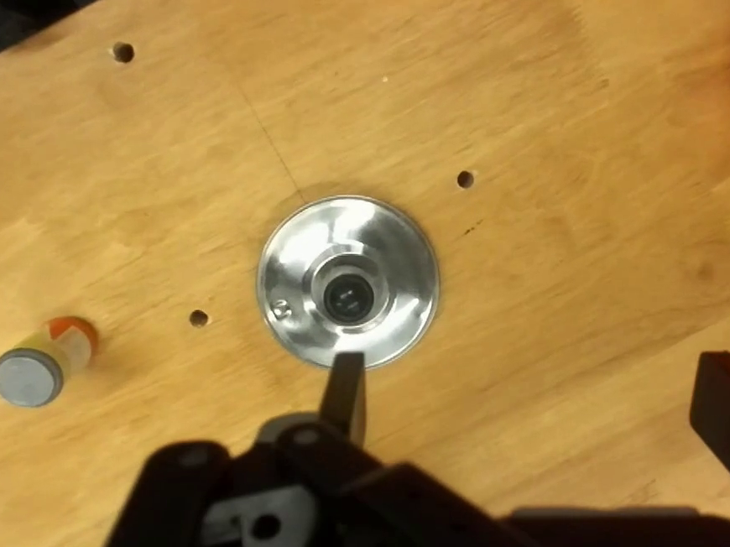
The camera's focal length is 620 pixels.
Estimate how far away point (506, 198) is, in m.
0.325
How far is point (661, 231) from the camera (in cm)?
34.1
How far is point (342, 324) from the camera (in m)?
0.312
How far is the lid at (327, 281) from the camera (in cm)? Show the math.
Real span: about 9.4 cm
Opposite edges: (257, 281), (439, 281)
Span in the image = 439 - 257 = 182 px
Depth = focal length * real span / span in the image = 620 * 9.4 / 182 = 32.0 cm
